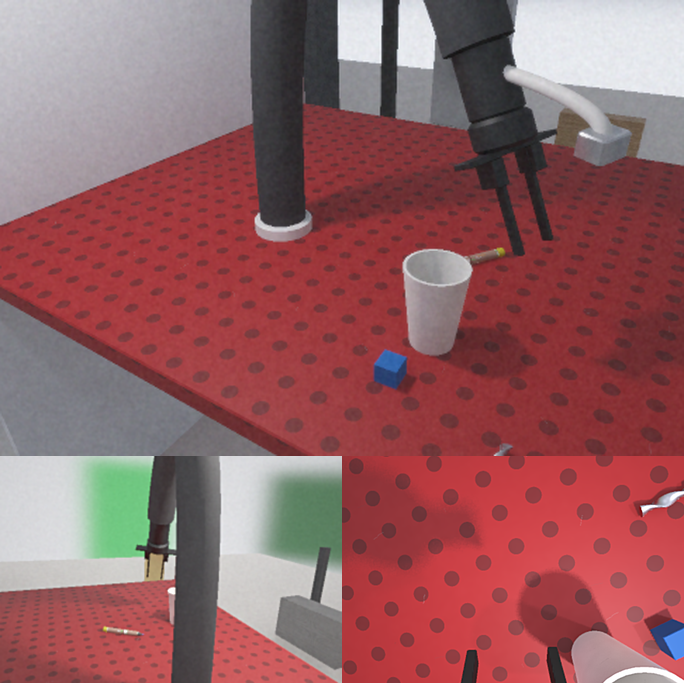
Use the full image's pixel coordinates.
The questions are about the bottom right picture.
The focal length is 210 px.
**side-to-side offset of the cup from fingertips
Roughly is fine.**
right by 7cm

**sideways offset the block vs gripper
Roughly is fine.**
right by 16cm

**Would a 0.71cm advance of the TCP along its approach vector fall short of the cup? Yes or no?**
yes

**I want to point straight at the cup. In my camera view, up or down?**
down

